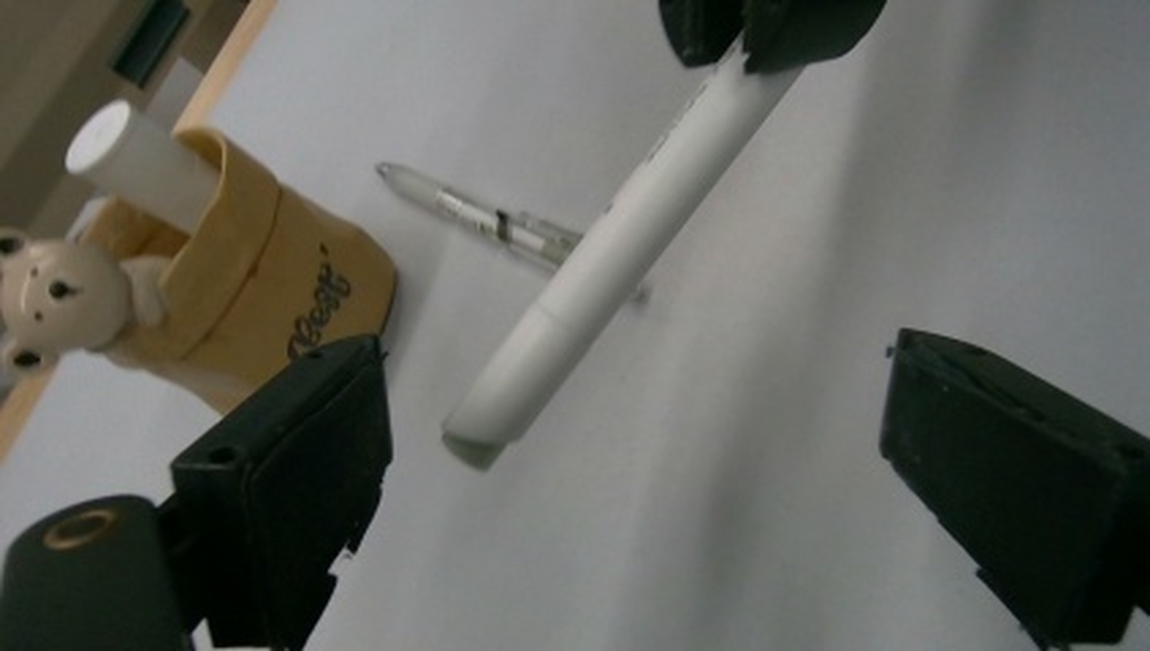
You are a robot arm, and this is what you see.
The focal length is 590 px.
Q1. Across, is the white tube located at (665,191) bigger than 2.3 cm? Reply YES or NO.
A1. NO

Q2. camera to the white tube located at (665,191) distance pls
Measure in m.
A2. Around 0.10 m.

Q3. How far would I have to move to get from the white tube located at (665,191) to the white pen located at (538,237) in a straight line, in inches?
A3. It's about 4 in.

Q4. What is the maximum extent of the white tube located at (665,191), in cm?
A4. About 8 cm, I think.

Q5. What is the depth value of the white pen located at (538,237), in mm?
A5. I'd estimate 200 mm.

